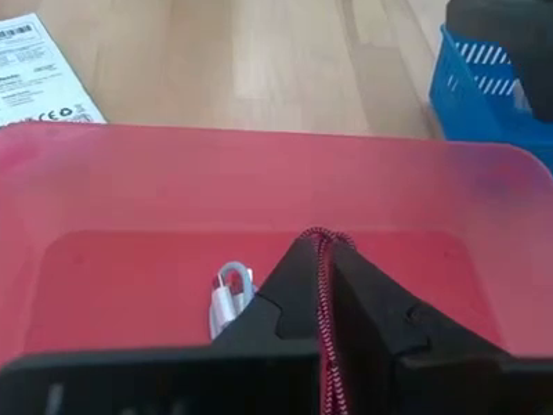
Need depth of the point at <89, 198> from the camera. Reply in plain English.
Approximately 21.4 centimeters.
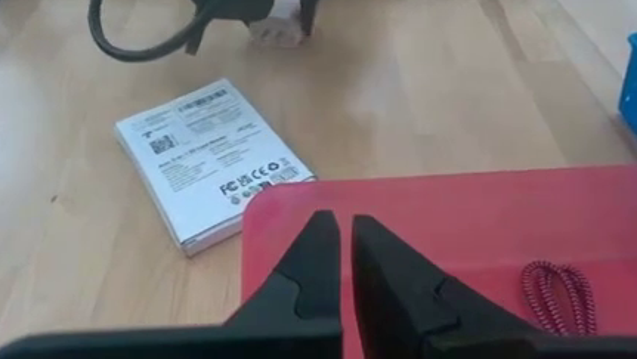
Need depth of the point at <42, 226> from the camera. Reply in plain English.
Approximately 27.8 centimeters.
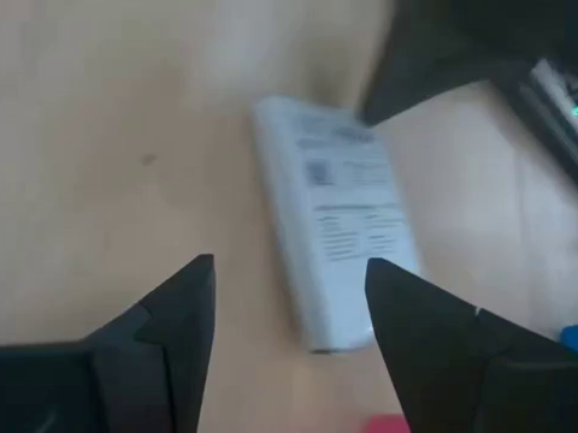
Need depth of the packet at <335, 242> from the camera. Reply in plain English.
Approximately 17.8 centimeters.
